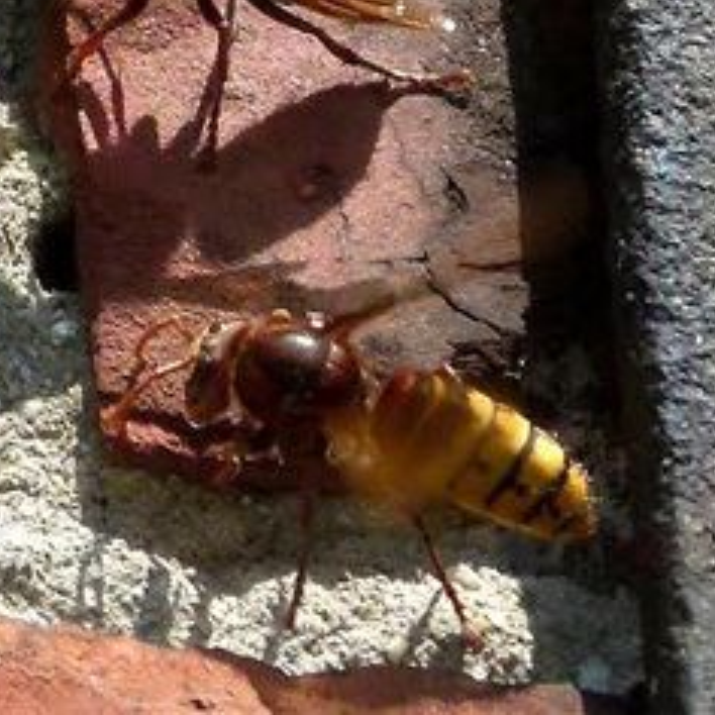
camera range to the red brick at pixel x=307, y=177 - 458 millimetres
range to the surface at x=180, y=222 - 453 millimetres
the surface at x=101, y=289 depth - 447 millimetres
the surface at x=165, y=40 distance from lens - 472 millimetres
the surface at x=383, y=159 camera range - 459 millimetres
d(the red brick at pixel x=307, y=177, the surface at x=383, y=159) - 7 millimetres
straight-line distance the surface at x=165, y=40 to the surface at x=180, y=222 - 25 millimetres
